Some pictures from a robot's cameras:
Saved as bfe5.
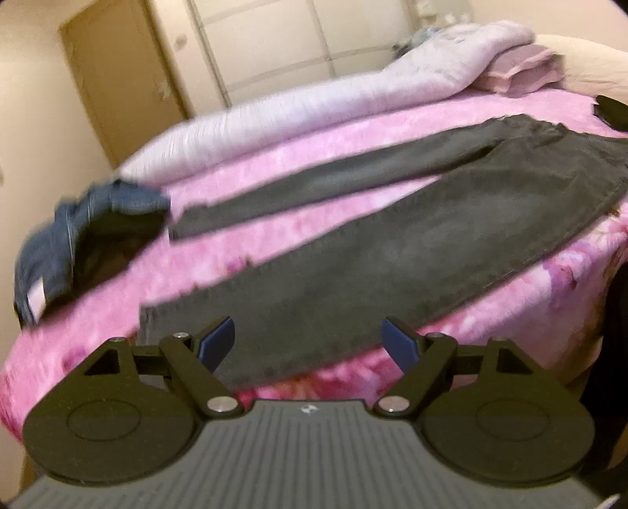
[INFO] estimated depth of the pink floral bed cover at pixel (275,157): 75 cm
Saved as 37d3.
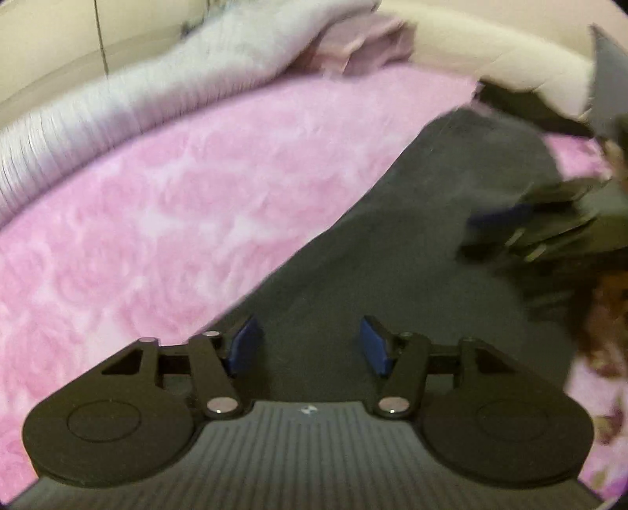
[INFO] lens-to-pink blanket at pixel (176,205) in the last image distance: 31 cm
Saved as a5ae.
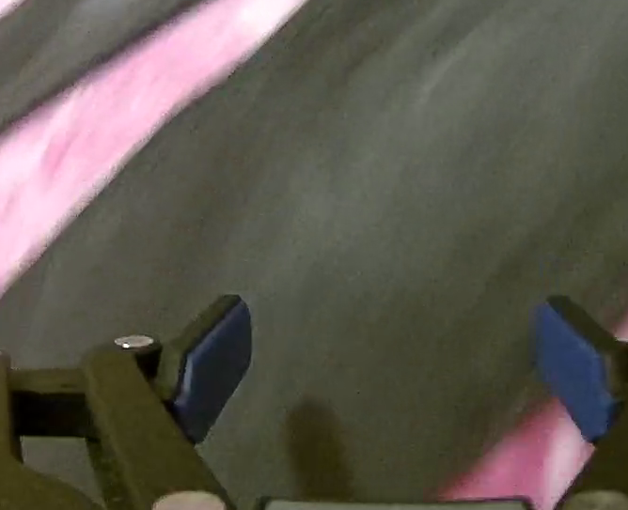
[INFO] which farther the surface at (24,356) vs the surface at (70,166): the surface at (70,166)
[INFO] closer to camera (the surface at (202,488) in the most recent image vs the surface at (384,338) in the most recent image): the surface at (202,488) in the most recent image
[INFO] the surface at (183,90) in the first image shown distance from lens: 170 cm
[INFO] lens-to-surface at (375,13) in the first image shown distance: 164 cm
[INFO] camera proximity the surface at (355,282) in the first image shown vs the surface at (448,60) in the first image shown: the surface at (355,282) in the first image shown
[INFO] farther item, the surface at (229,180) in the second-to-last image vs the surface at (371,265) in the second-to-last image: the surface at (229,180) in the second-to-last image
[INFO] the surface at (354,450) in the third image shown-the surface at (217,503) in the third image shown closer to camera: the surface at (217,503) in the third image shown
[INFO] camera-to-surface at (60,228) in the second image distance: 29 cm
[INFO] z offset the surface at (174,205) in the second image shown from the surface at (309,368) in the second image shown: 17 cm
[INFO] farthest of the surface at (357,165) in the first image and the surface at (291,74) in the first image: the surface at (291,74) in the first image
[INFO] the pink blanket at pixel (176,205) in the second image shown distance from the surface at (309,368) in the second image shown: 26 cm
